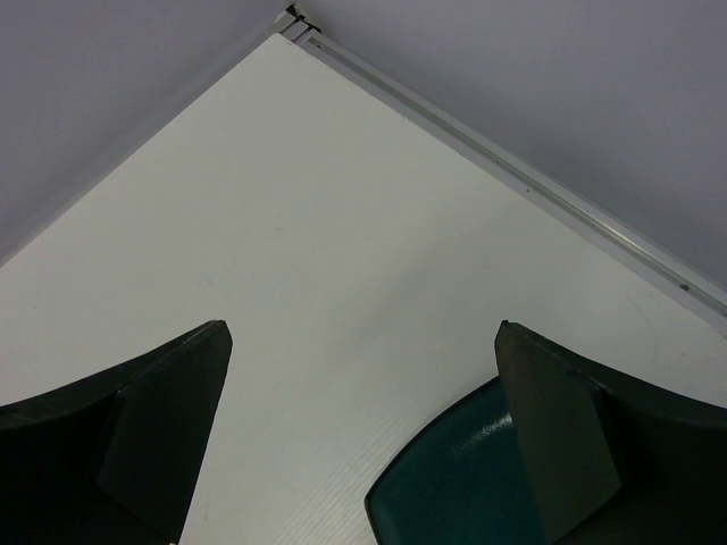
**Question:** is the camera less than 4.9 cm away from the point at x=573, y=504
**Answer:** no

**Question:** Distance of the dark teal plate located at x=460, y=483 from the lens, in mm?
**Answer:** 303 mm.

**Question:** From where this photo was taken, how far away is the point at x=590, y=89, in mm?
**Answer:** Looks like 338 mm.

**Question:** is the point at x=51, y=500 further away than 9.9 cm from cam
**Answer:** no

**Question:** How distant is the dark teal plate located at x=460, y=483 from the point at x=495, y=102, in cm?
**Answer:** About 34.2 cm apart.

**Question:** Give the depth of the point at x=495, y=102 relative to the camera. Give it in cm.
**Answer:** Depth: 43.5 cm.

